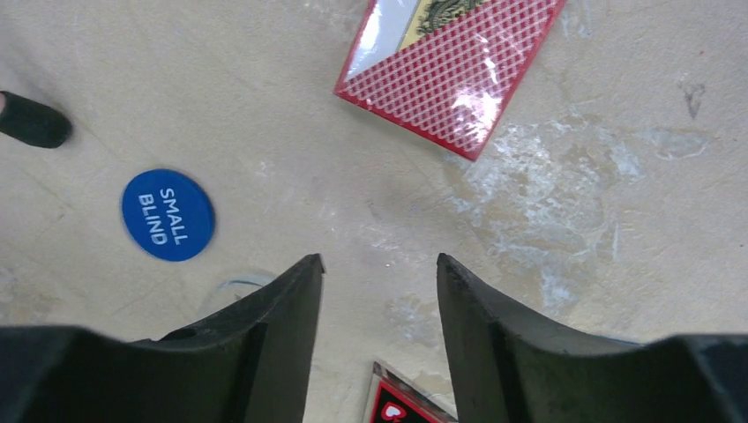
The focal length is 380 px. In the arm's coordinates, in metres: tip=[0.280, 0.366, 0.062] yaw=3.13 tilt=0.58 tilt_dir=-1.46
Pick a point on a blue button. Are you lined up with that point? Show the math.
Blue button: pixel (167, 209)
Going straight down, the gripper lands at: (384, 245)
Gap right in the image ≈ -0.111 m
Gap up in the image ≈ 0.018 m
Image right, in the arm's axes = (cos(yaw), sin(yaw)) = (cos(3.13), sin(3.13)) = (-1.000, 0.012)
Image up, in the arm's axes = (-sin(yaw), cos(yaw)) = (-0.012, -1.000)
Move = gap right · image right + gap up · image up = -0.111 · (-1.000, 0.012) + 0.018 · (-0.012, -1.000) = (0.111, -0.019) m
New position = tip + move = (0.280, 0.366) + (0.111, -0.019) = (0.391, 0.347) m
Distance to move = √(0.111² + (-0.019)²) = 0.113 m
Lined up (within 0.02 m)? 0.113 ≥ 0.02, so no
